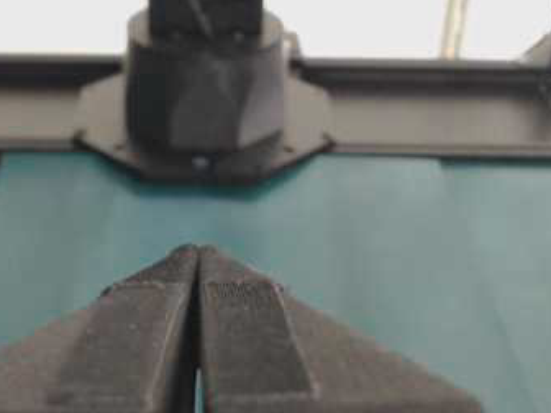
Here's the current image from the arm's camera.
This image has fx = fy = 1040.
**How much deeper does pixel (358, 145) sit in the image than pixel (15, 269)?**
7.0 in

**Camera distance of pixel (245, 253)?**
27.9 in

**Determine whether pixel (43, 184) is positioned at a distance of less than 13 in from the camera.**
no

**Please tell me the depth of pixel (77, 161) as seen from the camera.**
32.2 in

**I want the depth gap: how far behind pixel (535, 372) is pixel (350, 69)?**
15.0 in

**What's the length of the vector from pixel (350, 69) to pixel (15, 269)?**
16.9 in

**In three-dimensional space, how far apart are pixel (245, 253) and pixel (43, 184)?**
7.0 in

